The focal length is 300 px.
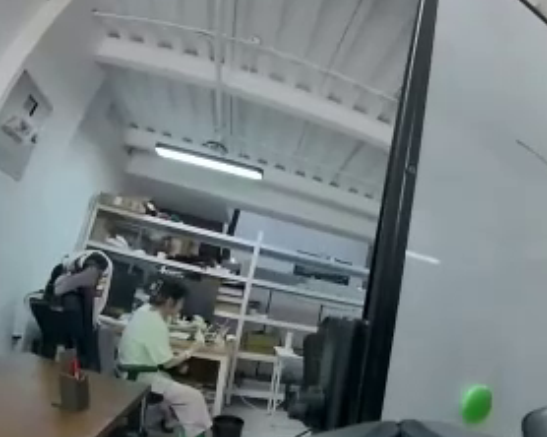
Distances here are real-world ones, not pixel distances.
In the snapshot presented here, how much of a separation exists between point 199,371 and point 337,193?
10.313 ft

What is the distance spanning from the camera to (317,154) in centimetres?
394.1

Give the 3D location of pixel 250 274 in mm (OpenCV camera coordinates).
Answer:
(-306, 710, 3963)

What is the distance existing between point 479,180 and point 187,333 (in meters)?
3.232

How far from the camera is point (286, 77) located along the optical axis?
2803 mm

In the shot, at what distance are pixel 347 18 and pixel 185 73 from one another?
1.490m

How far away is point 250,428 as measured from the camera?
9.067 ft

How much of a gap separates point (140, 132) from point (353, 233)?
11.592ft

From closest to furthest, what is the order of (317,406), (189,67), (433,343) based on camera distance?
1. (317,406)
2. (433,343)
3. (189,67)

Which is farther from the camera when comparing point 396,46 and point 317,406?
point 396,46

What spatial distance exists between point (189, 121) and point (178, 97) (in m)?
0.450

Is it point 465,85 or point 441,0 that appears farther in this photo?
point 441,0

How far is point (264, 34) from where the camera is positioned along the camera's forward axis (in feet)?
7.853

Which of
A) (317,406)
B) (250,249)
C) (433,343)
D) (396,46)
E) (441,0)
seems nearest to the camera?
(317,406)

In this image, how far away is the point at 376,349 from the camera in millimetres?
188

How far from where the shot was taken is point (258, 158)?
4.476m

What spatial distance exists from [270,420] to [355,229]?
3.131m

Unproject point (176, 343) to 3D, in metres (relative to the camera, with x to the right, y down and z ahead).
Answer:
(-0.944, 1.089, 2.727)

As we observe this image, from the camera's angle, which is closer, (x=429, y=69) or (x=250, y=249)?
(x=429, y=69)

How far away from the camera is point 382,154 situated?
11.401ft

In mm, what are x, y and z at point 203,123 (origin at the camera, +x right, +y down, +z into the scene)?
(-900, -1180, 3961)

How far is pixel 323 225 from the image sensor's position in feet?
15.825

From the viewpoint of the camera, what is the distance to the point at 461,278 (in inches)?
8.35
